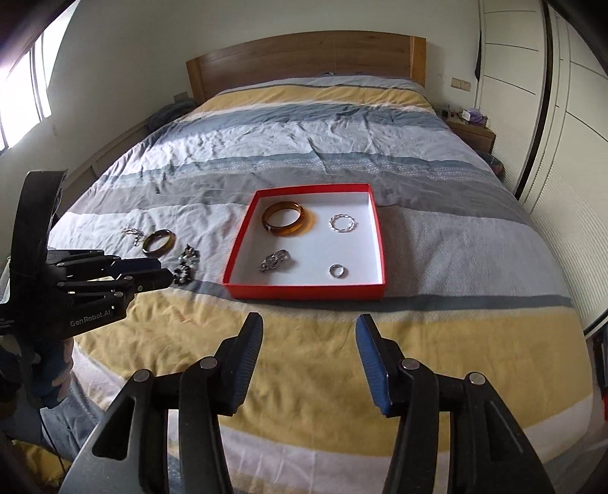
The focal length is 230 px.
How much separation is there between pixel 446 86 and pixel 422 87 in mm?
381

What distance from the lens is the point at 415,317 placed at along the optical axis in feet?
0.86

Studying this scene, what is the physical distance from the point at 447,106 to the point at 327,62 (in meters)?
1.00

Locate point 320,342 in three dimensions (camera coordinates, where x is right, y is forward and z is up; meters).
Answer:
(0.012, 0.263, -0.098)

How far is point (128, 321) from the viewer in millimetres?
285

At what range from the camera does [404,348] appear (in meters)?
0.24

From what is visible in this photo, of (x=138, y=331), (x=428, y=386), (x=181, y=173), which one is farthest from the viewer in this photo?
(x=181, y=173)

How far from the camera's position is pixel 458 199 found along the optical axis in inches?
16.32

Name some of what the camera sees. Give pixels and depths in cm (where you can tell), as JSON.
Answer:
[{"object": "twisted silver bracelet", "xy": [342, 224]}, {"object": "amber bangle", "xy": [286, 218]}, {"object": "shallow red box", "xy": [304, 293], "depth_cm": 28.2}, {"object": "small silver ring", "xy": [337, 271]}, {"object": "striped bedspread", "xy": [342, 151], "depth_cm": 59.0}]

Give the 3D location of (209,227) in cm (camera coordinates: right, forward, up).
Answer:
(-19.1, 41.5, 6.0)

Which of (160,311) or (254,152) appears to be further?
(254,152)

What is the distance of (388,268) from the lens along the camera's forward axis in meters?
0.31

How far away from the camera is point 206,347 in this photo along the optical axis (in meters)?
0.26

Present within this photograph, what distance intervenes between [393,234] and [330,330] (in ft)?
0.60

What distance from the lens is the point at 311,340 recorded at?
10.43 inches

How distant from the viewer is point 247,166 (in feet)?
1.90

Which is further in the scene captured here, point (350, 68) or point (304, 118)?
point (350, 68)

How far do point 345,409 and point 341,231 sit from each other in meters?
0.26
